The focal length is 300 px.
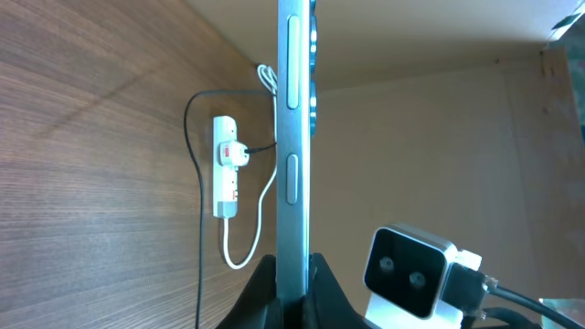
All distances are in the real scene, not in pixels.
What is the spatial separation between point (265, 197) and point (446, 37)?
1.957 feet

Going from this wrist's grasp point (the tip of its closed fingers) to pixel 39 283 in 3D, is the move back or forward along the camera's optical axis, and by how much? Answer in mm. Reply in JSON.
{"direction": "forward", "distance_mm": 200}

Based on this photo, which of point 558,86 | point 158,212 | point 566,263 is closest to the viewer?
point 158,212

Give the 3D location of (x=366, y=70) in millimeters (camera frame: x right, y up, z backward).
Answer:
(208, 270, -846)

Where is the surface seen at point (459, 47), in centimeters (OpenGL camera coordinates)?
(42.2, 30.1, -74.7)

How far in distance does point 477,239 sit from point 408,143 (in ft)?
1.046

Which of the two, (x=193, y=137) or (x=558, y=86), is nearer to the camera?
(x=193, y=137)

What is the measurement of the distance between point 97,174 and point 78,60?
0.137m

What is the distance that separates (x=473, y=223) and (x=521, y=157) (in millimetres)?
214

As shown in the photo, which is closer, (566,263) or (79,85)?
(79,85)

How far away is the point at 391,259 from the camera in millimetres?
171

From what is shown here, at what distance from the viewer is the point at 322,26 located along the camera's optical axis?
0.638 meters

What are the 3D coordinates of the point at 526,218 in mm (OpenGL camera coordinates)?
(601, -138, -758)

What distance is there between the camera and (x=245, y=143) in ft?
2.355

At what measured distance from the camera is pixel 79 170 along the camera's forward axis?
0.342 meters

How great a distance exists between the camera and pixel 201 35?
58.3 centimetres

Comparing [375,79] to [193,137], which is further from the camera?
[375,79]

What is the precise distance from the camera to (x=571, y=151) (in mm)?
749

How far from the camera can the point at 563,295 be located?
71.6 cm

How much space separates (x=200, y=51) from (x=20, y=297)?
46.6cm

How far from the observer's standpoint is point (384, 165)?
88.7 centimetres

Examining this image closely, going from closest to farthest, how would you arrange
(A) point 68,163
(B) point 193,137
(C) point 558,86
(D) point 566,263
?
(A) point 68,163 < (B) point 193,137 < (D) point 566,263 < (C) point 558,86

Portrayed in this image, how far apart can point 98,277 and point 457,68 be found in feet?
3.157

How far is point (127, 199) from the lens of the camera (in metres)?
0.399

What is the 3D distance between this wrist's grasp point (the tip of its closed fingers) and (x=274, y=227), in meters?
0.757

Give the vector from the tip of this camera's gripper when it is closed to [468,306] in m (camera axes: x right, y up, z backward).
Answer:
(0.089, -0.038, -0.053)

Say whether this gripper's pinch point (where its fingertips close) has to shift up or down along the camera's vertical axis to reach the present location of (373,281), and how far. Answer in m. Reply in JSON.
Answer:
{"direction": "down", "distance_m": 0.035}
